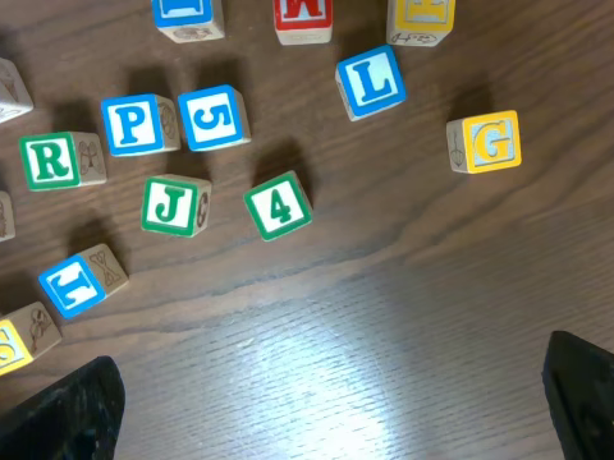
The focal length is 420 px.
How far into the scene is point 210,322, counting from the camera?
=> 276 millimetres.
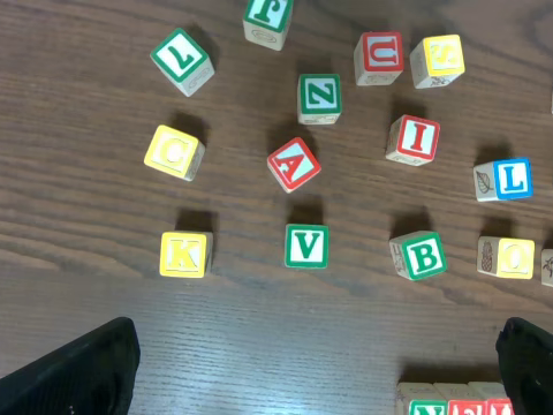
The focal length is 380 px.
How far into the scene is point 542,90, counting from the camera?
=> 303 millimetres.
